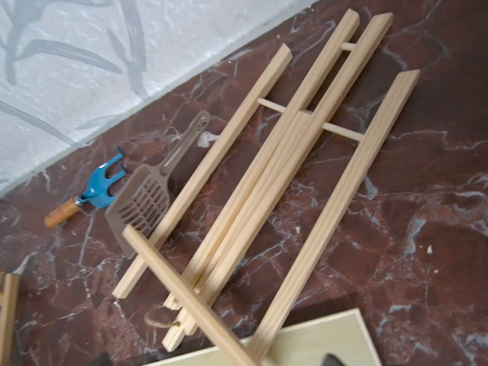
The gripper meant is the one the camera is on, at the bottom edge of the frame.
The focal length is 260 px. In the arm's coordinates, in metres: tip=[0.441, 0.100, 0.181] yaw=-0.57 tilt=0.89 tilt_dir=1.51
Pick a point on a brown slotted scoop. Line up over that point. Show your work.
Brown slotted scoop: pixel (140, 204)
Spot straight below the gripper: (310, 325)
Gap right in the image ≈ -0.223 m
Gap up in the image ≈ 0.139 m
Image right, in the arm's axes = (cos(yaw), sin(yaw)) = (cos(-0.57), sin(-0.57)) = (0.842, -0.540)
Image up, in the arm's axes = (-sin(yaw), cos(yaw)) = (0.540, 0.842)
Move = gap right × image right + gap up × image up = -0.223 × (0.842, -0.540) + 0.139 × (0.540, 0.842) = (-0.113, 0.237) m
Target = tip + move = (0.441, 0.100) + (-0.113, 0.237) = (0.328, 0.337) m
Distance to move = √((-0.113)² + 0.237²) = 0.263 m
Lined up to begin with (within 0.02 m)? 0.263 ≥ 0.02, so no
